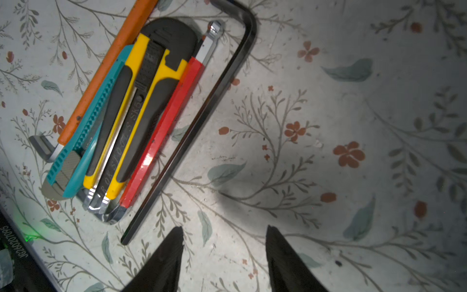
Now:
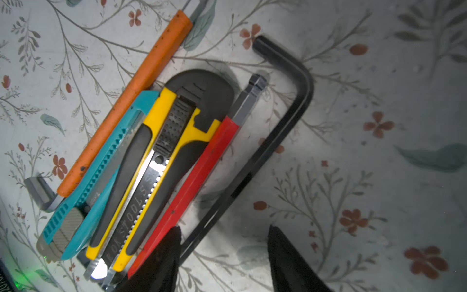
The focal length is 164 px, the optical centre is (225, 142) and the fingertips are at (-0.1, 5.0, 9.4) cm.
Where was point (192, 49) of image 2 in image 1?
[165, 9]
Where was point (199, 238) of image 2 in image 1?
[175, 163]
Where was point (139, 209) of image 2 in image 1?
[126, 142]
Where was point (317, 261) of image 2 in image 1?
[269, 169]
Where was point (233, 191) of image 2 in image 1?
[200, 118]
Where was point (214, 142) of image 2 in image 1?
[183, 80]
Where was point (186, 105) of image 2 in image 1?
[157, 45]
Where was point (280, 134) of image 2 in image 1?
[233, 66]
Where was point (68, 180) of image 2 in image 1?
[67, 129]
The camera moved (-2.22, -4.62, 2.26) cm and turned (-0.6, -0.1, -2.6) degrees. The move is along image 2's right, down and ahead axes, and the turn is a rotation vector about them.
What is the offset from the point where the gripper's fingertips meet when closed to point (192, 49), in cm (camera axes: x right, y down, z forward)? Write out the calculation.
In image 1: (165, 9)
Lens distortion: small, but non-square pixels can throw off triangulation
Estimated depth ≈ 10.9 cm
Right of the camera ≈ -2.2 cm
Down from the camera ≈ -5.8 cm
Offset = (right, down, depth) − fingertips = (-2.2, -5.8, 10.9) − (-0.1, 5.0, 9.4) = (-2.1, -10.8, 1.5) cm
Between the fingers? no
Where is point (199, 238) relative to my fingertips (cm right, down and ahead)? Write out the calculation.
In image 1: (175, 163)
Lens distortion: small
Corrected for the turn = (175, 163) rotated by (0.6, 0.1, 2.6) degrees = (175, 159)
Shift in y = 159 − 238 = -79 px
Pixels from centre = 159 − 142 = 17 px
Depth = (focal length × move down − pixels from centre × move ahead) / shift = (164 × (-4.62) − 17 × 2.26) / (-79) = (-757.68 − 38.42) / (-79) = -796.1 / (-79) = 10.1 cm
Right of the camera ≈ -1.6 cm
Down from the camera ≈ 5.6 cm
Offset = (right, down, depth) − fingertips = (-1.6, 5.6, 10.1) − (-0.1, 5.0, 9.4) = (-1.5, 0.6, 0.7) cm
Between the fingers? yes
